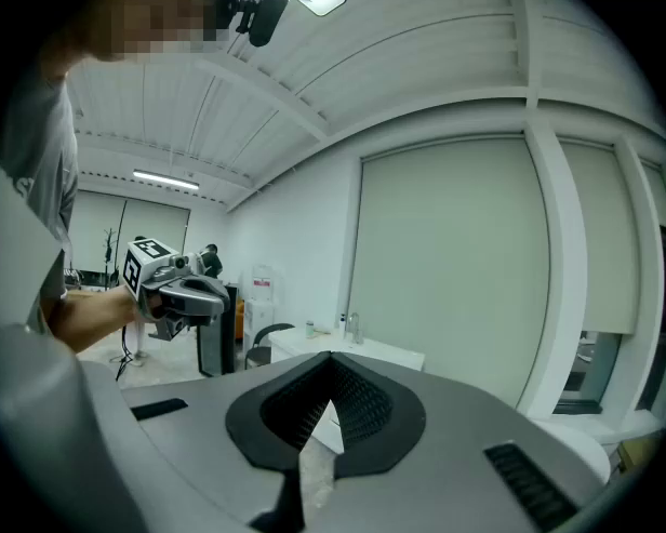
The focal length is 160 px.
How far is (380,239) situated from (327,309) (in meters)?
0.755

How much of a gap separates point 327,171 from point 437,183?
3.527ft

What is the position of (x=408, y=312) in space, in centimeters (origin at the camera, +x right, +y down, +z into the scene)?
(55.7, 34.4, 112.4)

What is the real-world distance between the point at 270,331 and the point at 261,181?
2.129m

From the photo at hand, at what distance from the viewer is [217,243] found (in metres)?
3.362

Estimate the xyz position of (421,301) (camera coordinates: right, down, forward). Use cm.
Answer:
(63.3, 24.7, 107.7)

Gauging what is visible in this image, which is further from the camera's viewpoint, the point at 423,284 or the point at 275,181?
the point at 275,181

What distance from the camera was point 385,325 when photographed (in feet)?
3.989

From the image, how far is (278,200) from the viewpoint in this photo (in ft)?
6.934

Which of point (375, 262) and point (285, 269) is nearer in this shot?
point (375, 262)

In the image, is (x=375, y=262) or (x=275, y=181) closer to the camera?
(x=375, y=262)

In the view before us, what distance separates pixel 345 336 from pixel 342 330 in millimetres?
78

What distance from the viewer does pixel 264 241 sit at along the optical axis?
221.1 cm

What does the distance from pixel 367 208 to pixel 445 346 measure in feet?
4.220

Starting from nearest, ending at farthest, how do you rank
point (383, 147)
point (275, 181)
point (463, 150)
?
point (463, 150), point (383, 147), point (275, 181)

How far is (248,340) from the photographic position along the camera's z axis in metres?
1.670

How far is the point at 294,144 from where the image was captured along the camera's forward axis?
1.654 metres

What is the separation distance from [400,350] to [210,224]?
4.299 meters

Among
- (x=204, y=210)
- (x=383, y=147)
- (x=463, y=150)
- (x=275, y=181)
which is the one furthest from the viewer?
(x=204, y=210)

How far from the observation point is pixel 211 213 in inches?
126.84

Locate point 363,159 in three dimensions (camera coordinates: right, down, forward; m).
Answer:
(0.312, -1.085, 1.472)

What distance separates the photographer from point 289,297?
1735 mm

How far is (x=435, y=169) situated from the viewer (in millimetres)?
1073
